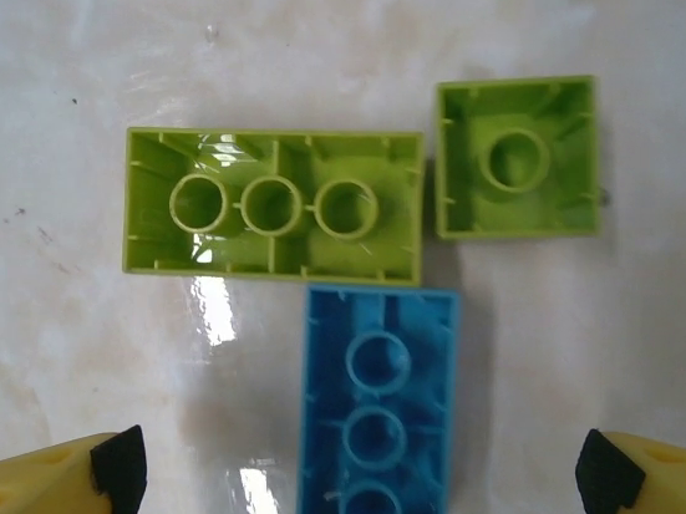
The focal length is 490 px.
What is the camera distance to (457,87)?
9.7 centimetres

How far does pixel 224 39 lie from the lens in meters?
0.13

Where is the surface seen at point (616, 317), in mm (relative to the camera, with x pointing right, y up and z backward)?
(66, -15, -116)

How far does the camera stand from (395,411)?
0.11 metres

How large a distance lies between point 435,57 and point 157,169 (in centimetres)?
7.2

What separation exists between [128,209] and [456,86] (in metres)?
0.07

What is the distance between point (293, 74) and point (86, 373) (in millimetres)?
96

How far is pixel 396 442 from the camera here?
0.343ft

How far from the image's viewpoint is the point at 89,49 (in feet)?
0.43

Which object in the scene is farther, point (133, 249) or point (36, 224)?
point (36, 224)

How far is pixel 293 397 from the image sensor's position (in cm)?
12.4

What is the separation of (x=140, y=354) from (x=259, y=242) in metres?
0.04

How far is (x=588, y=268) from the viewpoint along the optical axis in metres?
0.12

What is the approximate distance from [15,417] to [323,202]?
0.10 m

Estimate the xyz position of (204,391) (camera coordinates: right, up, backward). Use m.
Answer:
(-0.036, -0.035, -0.127)

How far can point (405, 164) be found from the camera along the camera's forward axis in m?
0.11

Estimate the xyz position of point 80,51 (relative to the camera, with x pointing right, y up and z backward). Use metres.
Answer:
(-0.070, 0.054, -0.132)

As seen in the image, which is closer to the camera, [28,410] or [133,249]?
[133,249]

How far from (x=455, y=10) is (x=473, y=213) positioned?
52 mm

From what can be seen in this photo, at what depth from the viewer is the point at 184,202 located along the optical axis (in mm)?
111

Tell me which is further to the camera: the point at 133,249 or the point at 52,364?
the point at 52,364
